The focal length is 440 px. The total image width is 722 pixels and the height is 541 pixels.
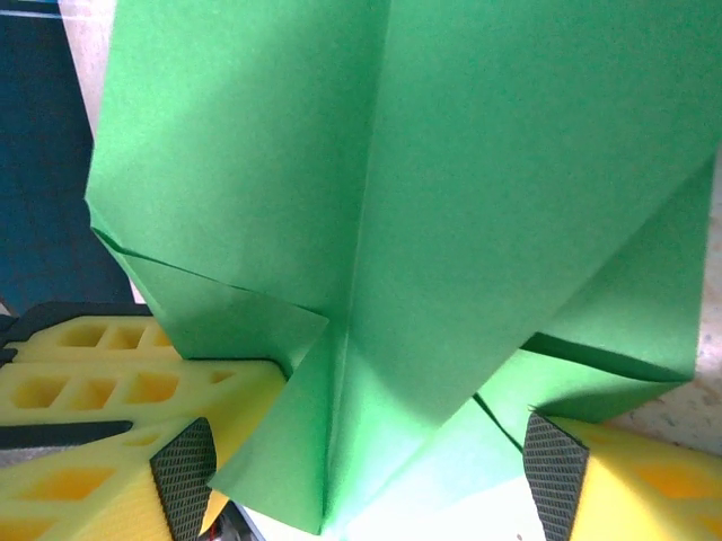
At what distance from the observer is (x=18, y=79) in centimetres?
56.9

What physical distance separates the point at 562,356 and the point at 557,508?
0.03 m

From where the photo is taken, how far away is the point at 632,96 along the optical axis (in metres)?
0.06

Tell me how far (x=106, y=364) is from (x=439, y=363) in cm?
7.6

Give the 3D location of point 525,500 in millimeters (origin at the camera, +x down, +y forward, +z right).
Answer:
(55, 107, 40)

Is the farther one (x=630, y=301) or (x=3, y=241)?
(x=3, y=241)

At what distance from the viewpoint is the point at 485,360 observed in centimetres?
8.5

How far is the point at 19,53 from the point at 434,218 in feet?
2.37

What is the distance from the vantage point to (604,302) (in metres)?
0.07

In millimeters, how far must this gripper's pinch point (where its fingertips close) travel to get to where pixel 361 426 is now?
20

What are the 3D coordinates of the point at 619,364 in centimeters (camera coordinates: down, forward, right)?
(1.5, 7.6, 4.4)

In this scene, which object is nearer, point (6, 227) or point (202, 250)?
point (202, 250)

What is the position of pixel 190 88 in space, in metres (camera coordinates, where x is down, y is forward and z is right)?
(-0.033, 0.077, -0.030)

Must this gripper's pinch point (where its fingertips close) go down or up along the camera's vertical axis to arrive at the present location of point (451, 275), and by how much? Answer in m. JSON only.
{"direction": "up", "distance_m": 0.035}

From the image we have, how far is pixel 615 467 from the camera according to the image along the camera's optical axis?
0.07m

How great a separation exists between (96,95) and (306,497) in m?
0.52

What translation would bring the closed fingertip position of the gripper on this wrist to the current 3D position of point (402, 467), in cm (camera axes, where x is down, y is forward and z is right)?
(1.6, 2.4, 0.9)

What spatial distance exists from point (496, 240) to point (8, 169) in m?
0.71

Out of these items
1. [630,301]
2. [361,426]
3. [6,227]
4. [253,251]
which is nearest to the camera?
[630,301]

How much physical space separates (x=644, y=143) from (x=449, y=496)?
0.10 m

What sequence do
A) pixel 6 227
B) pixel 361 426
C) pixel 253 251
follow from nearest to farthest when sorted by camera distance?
1. pixel 253 251
2. pixel 361 426
3. pixel 6 227

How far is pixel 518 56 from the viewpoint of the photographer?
65 mm

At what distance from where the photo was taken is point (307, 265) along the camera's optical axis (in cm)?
9.4

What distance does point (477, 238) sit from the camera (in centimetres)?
7.7

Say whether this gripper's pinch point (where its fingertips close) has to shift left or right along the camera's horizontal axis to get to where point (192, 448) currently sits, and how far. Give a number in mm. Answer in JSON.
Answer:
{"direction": "left", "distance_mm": 34}

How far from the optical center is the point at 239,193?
86mm

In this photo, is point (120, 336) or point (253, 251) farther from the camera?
point (120, 336)
